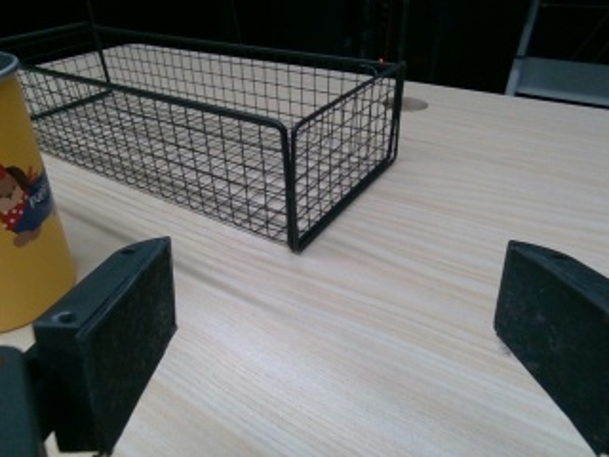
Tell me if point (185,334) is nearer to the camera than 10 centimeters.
no
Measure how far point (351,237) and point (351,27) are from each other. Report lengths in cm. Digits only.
166.7
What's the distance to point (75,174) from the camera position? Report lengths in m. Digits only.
0.326
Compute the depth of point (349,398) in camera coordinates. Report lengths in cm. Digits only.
16.4
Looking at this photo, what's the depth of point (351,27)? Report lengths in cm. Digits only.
169.1
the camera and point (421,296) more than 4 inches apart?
yes
